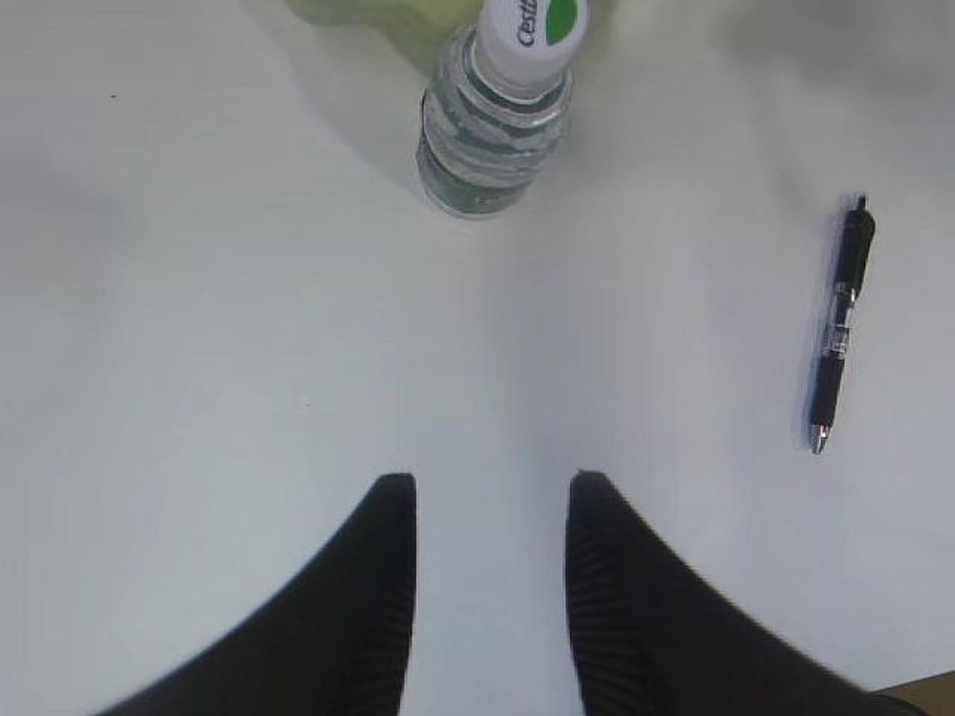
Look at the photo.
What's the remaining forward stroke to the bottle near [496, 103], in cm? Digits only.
17.1

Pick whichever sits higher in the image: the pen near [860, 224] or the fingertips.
the pen near [860, 224]

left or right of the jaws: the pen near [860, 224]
right

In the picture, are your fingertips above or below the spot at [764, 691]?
above

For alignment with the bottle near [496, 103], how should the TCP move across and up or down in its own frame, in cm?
right: 0.3; up: 5.9

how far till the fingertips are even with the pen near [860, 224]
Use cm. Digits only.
31.3

